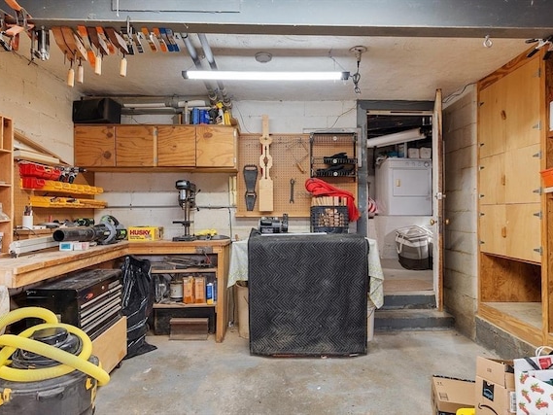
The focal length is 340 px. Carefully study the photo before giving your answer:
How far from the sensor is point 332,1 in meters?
1.79

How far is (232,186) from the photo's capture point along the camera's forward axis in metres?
3.88

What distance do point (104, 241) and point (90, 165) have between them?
949 mm

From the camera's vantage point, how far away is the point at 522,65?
8.80 feet

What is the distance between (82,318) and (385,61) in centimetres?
297

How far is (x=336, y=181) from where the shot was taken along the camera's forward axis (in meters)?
3.85

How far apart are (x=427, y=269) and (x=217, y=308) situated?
12.3 feet

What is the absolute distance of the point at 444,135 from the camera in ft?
13.0

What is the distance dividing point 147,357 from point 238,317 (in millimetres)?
902

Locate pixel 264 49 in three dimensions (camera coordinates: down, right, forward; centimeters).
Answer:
(-124, -9, 268)

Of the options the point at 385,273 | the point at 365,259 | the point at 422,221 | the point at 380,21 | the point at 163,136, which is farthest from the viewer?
the point at 422,221

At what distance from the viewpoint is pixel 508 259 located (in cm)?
309

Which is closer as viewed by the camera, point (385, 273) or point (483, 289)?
point (483, 289)

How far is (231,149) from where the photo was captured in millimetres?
3454

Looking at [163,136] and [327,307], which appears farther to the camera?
[163,136]

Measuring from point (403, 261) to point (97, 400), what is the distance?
15.8 ft

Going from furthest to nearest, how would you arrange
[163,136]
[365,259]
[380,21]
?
[163,136]
[365,259]
[380,21]

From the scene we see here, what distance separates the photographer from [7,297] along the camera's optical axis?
1.75 meters

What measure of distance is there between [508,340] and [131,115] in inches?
167

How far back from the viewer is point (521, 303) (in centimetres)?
312

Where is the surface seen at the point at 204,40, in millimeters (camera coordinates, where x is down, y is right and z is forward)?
(-1174, -504, 2410)

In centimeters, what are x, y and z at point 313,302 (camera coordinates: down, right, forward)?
(80, 31, 284)
